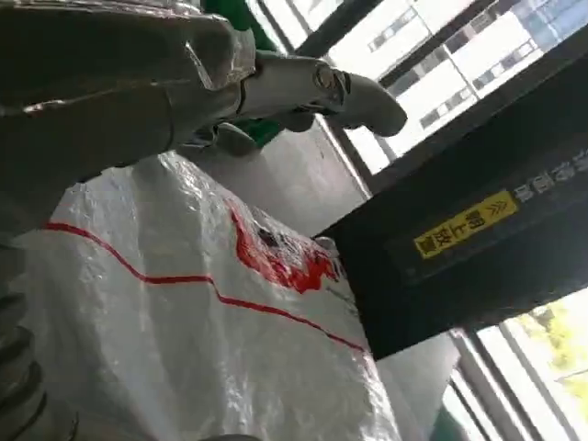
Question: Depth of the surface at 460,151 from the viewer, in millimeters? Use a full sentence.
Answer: The range from the camera to the surface at 460,151 is 334 mm.

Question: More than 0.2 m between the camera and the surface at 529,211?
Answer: Yes.

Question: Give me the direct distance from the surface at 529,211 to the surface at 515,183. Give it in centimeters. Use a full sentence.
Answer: The 3D distance between the surface at 529,211 and the surface at 515,183 comes to 2.5 cm.

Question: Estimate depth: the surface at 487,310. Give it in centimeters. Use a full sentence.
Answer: The depth of the surface at 487,310 is 33.7 cm.

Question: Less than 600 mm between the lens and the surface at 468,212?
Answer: Yes.

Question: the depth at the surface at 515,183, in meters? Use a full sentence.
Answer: The camera is separated from the surface at 515,183 by 0.312 m.

